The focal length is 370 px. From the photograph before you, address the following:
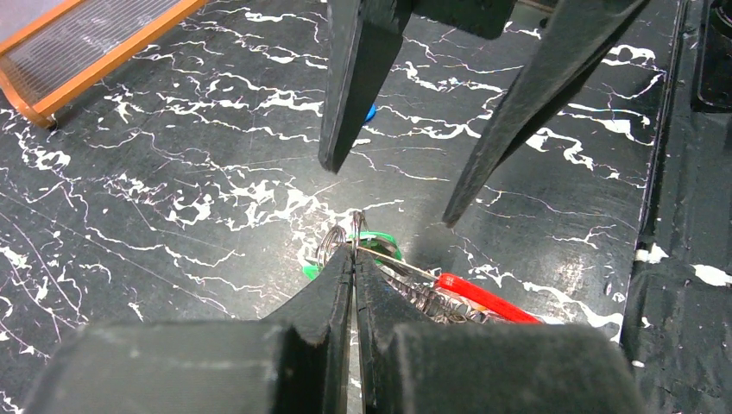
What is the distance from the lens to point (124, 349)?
32 millimetres

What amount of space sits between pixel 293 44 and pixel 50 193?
0.288 m

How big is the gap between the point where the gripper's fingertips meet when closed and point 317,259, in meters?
0.129

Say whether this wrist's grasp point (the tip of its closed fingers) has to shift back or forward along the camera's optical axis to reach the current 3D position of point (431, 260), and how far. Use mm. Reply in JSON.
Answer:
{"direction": "forward", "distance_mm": 113}

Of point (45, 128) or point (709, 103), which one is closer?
point (709, 103)

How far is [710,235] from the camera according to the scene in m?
0.239

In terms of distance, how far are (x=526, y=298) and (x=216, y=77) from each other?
0.364 meters

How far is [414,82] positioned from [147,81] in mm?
300

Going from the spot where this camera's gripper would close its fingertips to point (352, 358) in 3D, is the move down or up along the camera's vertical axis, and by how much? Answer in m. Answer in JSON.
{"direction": "down", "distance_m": 0.079}

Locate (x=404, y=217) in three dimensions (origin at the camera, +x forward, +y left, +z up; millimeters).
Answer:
(281, -34, -5)

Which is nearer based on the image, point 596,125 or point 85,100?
point 596,125

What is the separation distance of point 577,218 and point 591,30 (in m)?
0.197

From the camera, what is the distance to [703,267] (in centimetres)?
23.1

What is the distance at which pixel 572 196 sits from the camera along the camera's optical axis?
0.265 m

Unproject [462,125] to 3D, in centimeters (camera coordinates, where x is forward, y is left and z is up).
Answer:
(31.0, -8.6, 7.1)

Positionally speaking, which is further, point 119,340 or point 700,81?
point 700,81

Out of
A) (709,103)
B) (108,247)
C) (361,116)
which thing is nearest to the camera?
(361,116)

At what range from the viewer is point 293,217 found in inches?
11.79

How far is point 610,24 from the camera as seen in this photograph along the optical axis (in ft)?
0.293

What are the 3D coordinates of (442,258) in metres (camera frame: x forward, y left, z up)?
(0.262, -0.058, -0.033)

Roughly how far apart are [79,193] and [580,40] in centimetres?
42.0

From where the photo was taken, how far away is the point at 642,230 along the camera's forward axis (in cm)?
24.7

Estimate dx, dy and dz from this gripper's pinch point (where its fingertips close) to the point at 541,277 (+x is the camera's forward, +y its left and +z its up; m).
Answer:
(0.095, -0.122, -0.026)

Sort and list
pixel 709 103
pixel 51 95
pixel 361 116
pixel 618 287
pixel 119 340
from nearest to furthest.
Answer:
pixel 119 340, pixel 361 116, pixel 618 287, pixel 709 103, pixel 51 95

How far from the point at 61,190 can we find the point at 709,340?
52.8cm

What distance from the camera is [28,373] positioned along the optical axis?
0.922 feet

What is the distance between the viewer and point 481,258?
10.12 inches
